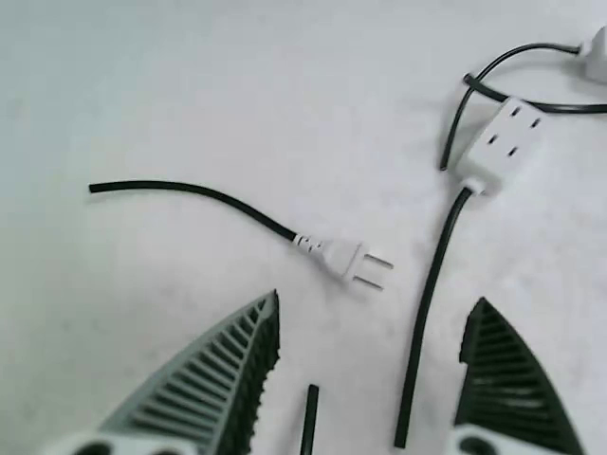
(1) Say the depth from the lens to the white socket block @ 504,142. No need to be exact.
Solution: 0.23m
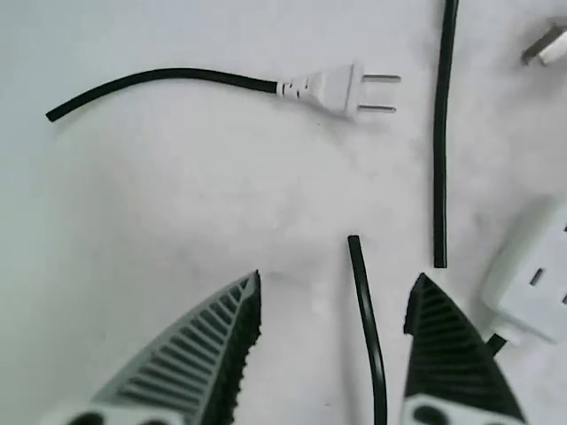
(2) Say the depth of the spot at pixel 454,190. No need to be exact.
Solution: 0.17m
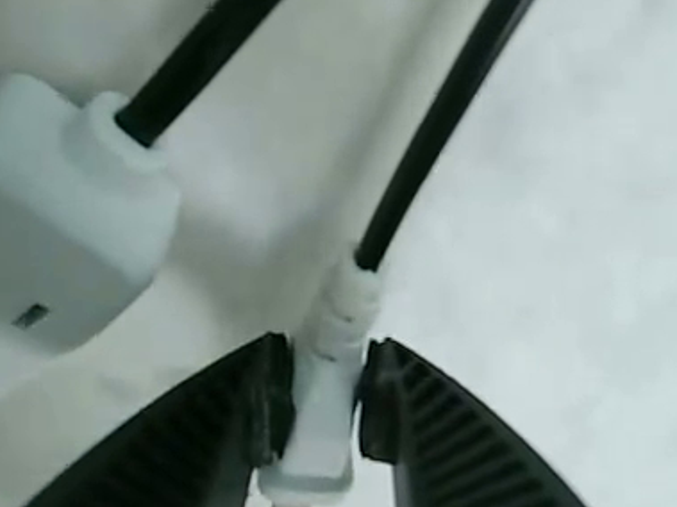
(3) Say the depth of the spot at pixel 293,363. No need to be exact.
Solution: 0.13m
